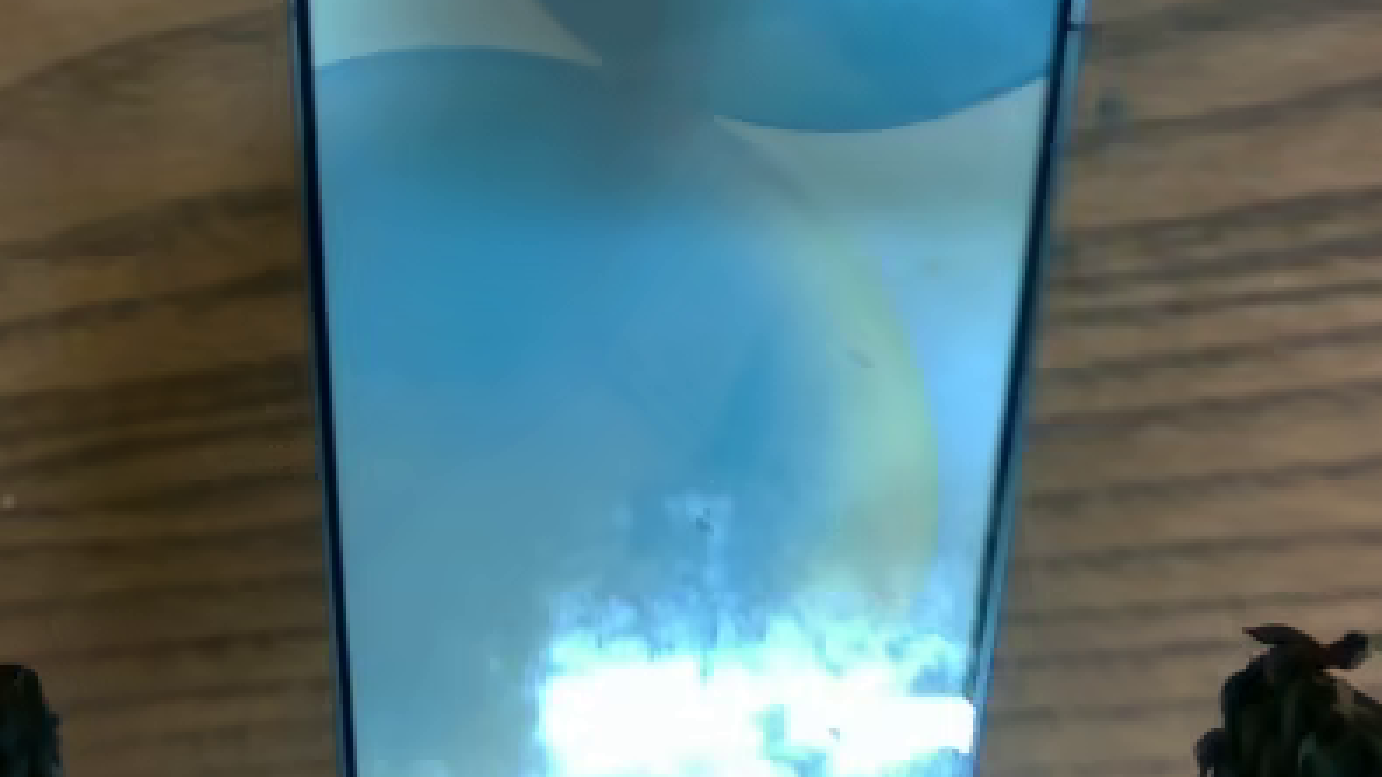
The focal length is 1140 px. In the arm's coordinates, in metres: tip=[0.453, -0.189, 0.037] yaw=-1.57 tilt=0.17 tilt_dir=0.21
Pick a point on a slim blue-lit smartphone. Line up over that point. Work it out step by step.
Slim blue-lit smartphone: at (673, 397)
Going straight down, the gripper lands at: (607, 551)
Error right in the image ~ 0.007 m
Error up in the image ~ 0.019 m
Image right, in the arm's axes = (cos(yaw), sin(yaw)) = (cos(-1.57), sin(-1.57)) = (0.001, -1.000)
Image up, in the arm's axes = (-sin(yaw), cos(yaw)) = (1.000, 0.001)
Move = error right * image right + error up * image up = 0.007 * (0.001, -1.000) + 0.019 * (1.000, 0.001) = (0.019, -0.007) m
Target = tip + move = (0.453, -0.189) + (0.019, -0.007) = (0.472, -0.196) m
Distance to move = sqrt(0.019**2 + (-0.007)**2) = 0.02025 m
Lined up already (within 0.02 m)? 0.02025 >= 0.02, so no
